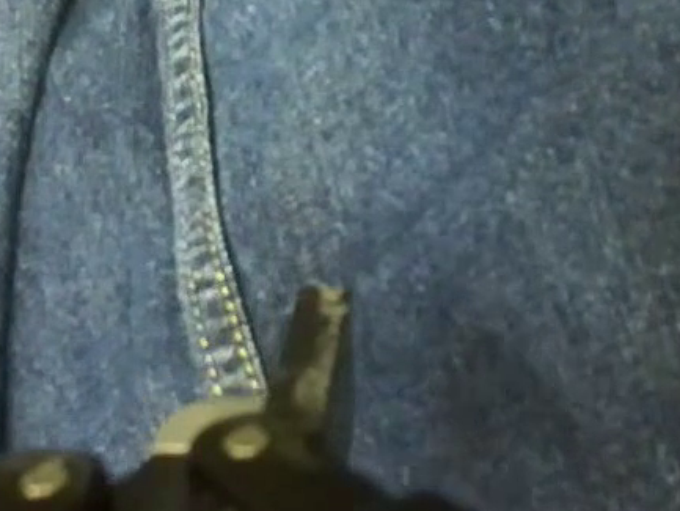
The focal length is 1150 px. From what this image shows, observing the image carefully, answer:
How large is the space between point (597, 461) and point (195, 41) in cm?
13.5

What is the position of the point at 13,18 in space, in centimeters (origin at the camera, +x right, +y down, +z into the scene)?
(-8.2, -6.0, 29.5)

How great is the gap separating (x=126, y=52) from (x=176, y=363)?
8.5 cm

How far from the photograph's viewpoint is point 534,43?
21.2 cm

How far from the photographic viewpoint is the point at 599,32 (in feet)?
0.68

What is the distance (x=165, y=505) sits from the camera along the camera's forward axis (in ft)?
0.39

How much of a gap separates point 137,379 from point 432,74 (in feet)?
0.29

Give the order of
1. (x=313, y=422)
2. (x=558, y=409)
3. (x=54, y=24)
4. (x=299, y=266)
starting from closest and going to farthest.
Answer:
(x=313, y=422), (x=558, y=409), (x=299, y=266), (x=54, y=24)

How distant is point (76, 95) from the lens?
0.28 metres

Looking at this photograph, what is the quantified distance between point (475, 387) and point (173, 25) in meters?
0.12

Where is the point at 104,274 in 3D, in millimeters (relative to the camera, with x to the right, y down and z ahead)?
(-51, 4, 257)

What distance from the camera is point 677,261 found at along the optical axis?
0.20 meters

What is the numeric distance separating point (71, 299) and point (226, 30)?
6.8 cm

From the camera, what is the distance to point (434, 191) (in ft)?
0.71

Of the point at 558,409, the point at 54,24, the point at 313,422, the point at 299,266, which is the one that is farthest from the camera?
the point at 54,24

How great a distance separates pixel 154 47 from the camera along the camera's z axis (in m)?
0.28

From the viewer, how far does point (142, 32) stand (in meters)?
0.28

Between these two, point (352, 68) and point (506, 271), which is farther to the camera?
point (352, 68)

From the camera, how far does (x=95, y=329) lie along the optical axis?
0.832 feet

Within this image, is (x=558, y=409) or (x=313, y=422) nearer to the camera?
(x=313, y=422)

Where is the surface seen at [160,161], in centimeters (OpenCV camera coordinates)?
(-4.0, -2.1, 26.1)

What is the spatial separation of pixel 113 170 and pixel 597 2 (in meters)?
0.12

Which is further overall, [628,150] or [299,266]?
[299,266]
